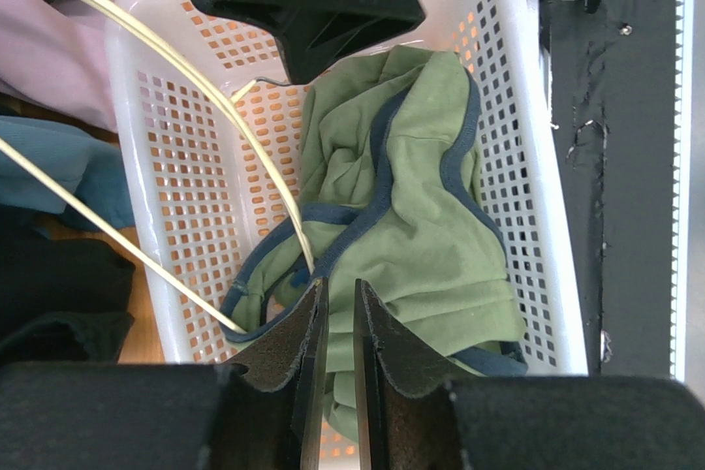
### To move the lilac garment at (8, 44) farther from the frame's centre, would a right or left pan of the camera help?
Right

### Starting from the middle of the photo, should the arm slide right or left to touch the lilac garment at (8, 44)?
Left

